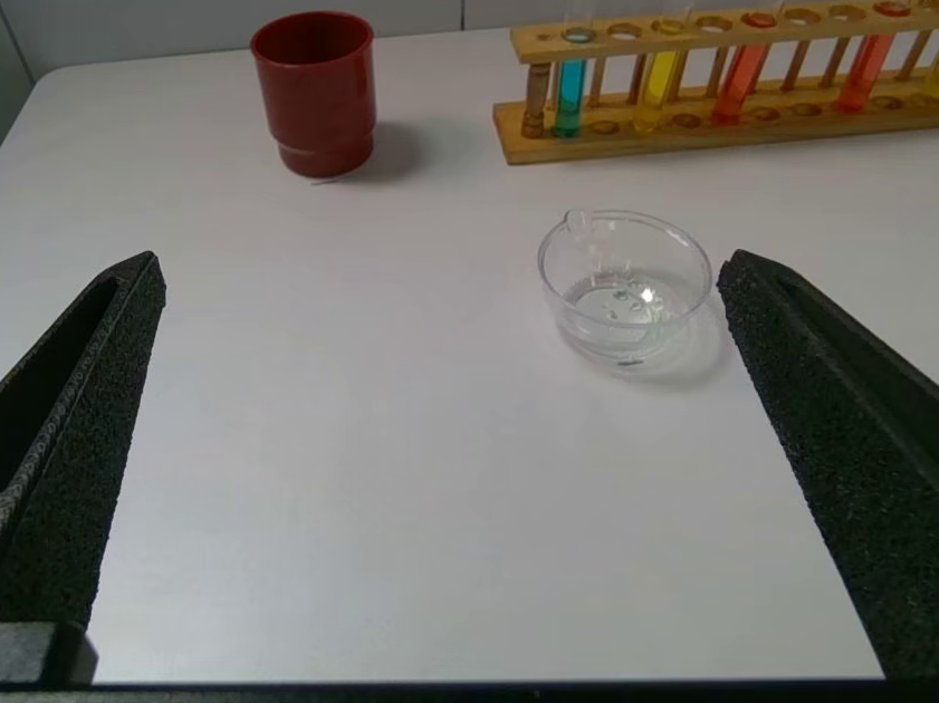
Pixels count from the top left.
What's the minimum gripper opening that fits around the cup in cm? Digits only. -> 7
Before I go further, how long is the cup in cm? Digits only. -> 12
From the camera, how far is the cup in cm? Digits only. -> 46
